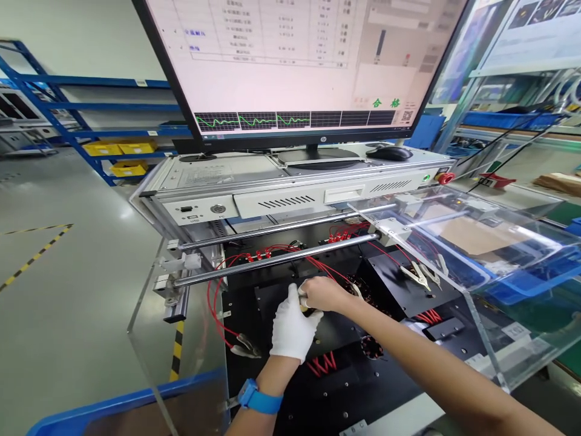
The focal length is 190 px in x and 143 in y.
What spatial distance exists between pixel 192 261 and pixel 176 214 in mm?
109

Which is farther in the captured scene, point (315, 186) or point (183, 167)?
point (183, 167)

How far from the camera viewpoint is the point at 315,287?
33.7 centimetres

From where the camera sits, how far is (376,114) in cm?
41.0

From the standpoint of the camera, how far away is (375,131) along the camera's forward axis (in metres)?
0.438

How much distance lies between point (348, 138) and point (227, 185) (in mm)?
323

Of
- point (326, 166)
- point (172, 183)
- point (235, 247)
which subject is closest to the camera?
point (172, 183)

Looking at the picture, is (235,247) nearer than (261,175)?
No

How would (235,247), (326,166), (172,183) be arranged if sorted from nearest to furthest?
1. (172,183)
2. (326,166)
3. (235,247)

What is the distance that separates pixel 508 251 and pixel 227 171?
2.925 feet

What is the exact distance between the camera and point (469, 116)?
748mm

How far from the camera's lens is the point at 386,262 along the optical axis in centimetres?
49.4

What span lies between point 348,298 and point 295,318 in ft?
0.347

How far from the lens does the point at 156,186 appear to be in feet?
1.123

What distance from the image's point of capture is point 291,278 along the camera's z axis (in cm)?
58.6

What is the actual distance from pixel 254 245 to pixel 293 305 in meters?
0.441

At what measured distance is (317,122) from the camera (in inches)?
15.42

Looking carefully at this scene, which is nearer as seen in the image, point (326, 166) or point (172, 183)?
point (172, 183)

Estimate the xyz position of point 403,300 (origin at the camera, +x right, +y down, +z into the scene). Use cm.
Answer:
(27.5, 26.7, 42.8)

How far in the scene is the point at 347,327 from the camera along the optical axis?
15.36 inches

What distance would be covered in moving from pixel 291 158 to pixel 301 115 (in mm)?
112

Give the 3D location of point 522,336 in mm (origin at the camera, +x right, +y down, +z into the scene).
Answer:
(563, 381, 398)

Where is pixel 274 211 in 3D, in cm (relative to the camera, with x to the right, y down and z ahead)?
(-2.9, -1.7, 37.2)
